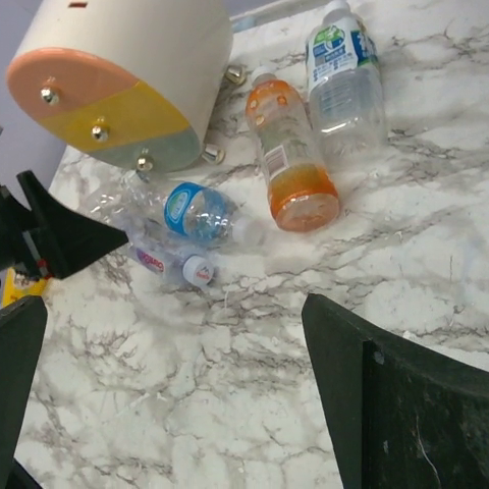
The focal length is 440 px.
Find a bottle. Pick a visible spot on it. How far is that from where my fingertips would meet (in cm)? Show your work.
Where the fingertips would meet: at (171, 302), depth ≈ 14.9 cm
Bottle: at (301, 188), depth ≈ 40.3 cm
Ahead = object depth - fingertip depth = 40.3 - 14.9 = 25.4 cm
Right of the fingertips ≈ 10.7 cm
Down from the fingertips ≈ -7.2 cm
Distance = √(ahead² + right² + down²) = √(25.4² + 10.7² + (-7.2)²) = 28.5 cm
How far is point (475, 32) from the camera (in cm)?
41.4
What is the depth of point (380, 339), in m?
0.100
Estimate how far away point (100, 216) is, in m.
0.723
